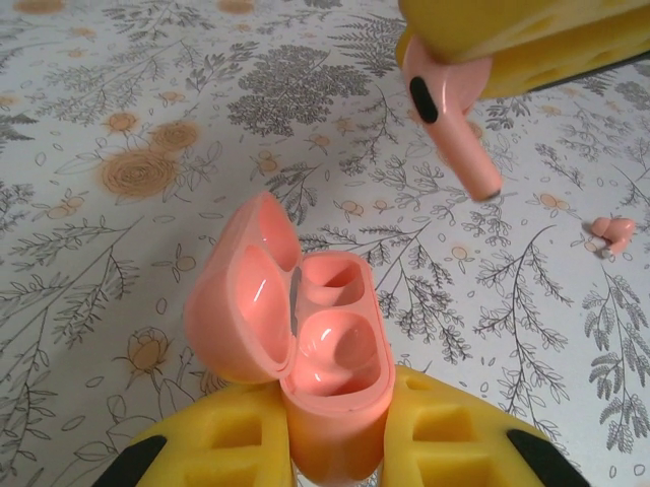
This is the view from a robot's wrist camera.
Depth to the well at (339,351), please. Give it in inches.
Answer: The camera is 3.2 in from the well at (339,351).
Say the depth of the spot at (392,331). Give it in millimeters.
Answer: 187 mm or so.
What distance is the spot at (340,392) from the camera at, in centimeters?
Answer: Looks like 7.4 cm.
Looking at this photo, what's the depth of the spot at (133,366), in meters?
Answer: I'd say 0.160 m.
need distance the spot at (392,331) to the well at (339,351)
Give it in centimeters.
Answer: I'd say 11.0 cm.
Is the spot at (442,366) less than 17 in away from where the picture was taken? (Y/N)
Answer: Y.
